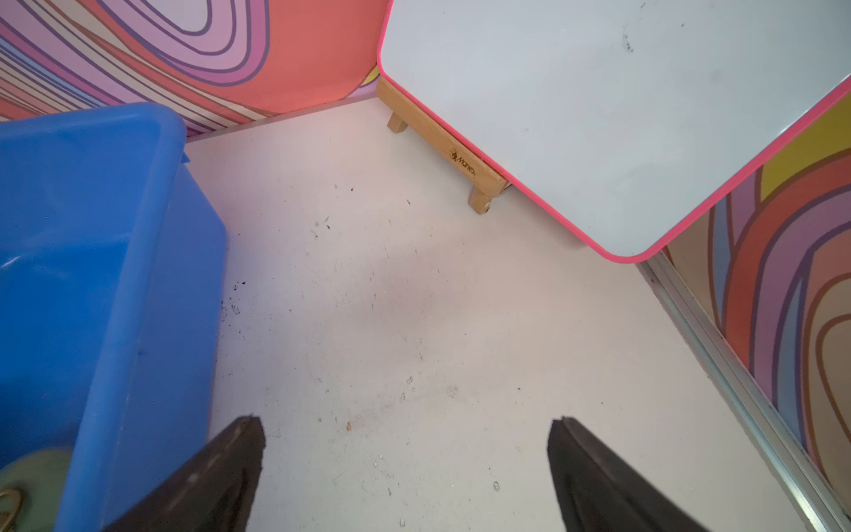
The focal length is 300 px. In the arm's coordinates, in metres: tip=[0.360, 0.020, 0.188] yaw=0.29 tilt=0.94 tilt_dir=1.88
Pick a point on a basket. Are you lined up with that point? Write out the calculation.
Basket: pixel (138, 295)
Going straight down, the gripper lands at: (419, 433)
Offset right in the image ≈ -0.167 m
Offset up in the image ≈ 0.067 m
Image right, in the arm's axes = (cos(yaw), sin(yaw)) = (cos(0.29), sin(0.29)) = (0.958, 0.286)
Image up, in the arm's axes = (-sin(yaw), cos(yaw)) = (-0.286, 0.958)
Move = offset right × image right + offset up × image up = -0.167 × (0.958, 0.286) + 0.067 × (-0.286, 0.958) = (-0.179, 0.016) m
New position = tip + move = (0.360, 0.020) + (-0.179, 0.016) = (0.181, 0.036) m
Distance to move = √((-0.179)² + 0.016²) = 0.180 m
Lined up (within 0.02 m)? 0.180 ≥ 0.02, so no
